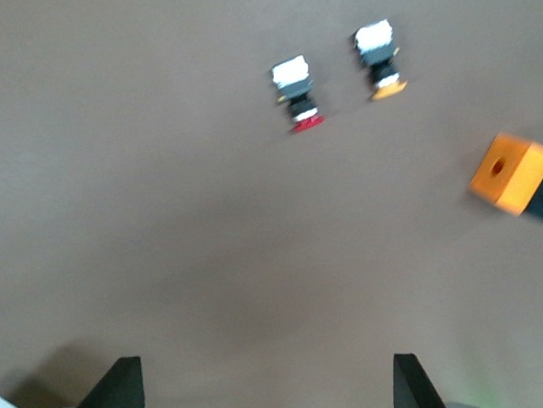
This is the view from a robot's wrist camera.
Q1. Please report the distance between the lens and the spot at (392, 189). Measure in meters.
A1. The camera is 0.529 meters from the spot at (392, 189).

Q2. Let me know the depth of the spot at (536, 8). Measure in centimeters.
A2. I'd say 46.4 centimeters.

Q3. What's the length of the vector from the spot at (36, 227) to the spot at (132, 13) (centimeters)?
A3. It's about 28.5 centimeters.

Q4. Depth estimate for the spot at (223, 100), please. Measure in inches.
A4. I'd say 19.6 inches.

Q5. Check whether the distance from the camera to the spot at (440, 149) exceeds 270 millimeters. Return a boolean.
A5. True

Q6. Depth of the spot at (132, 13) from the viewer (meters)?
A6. Roughly 0.470 meters from the viewpoint.

